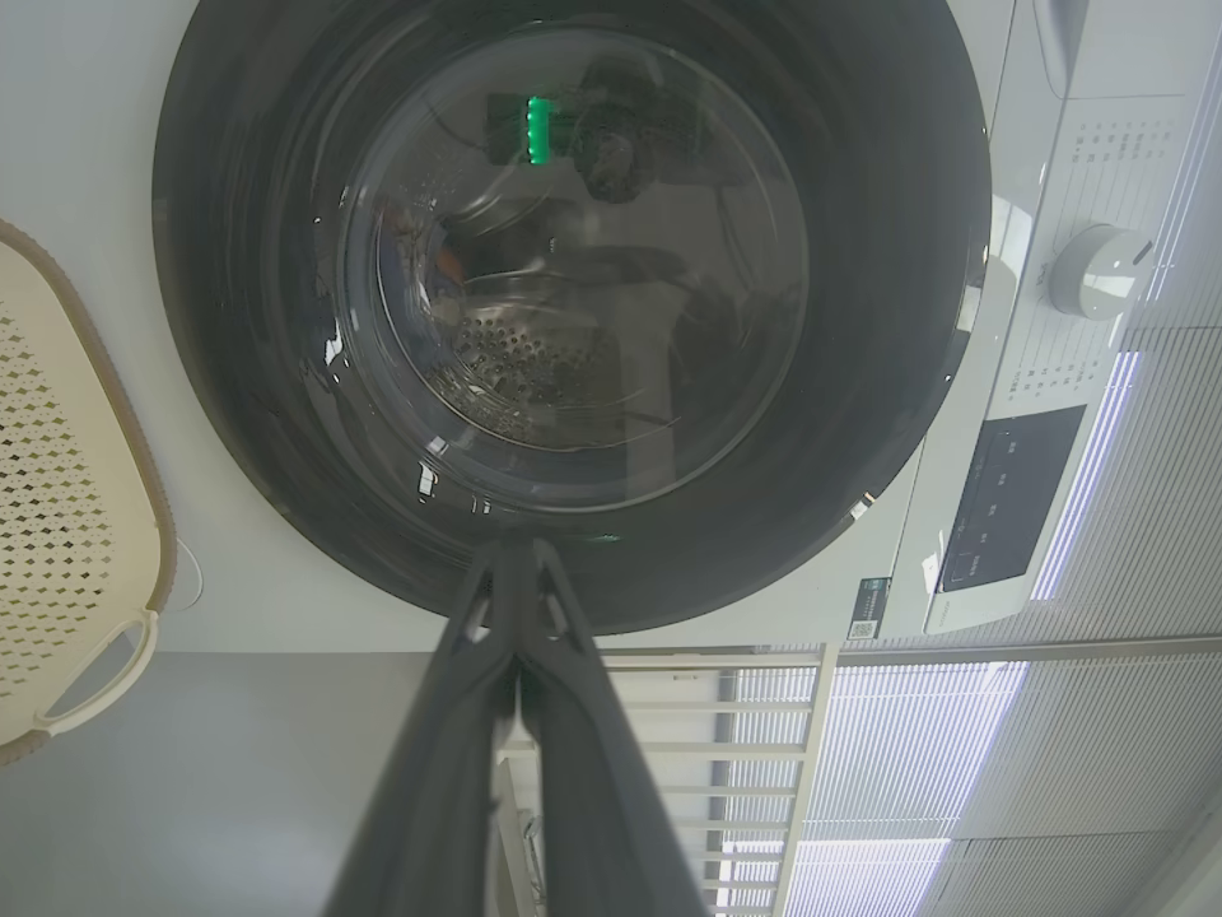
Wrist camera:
Prompt: the knob, width
In m, please. Tell me briefly.
Response: I'd estimate 0.05 m.

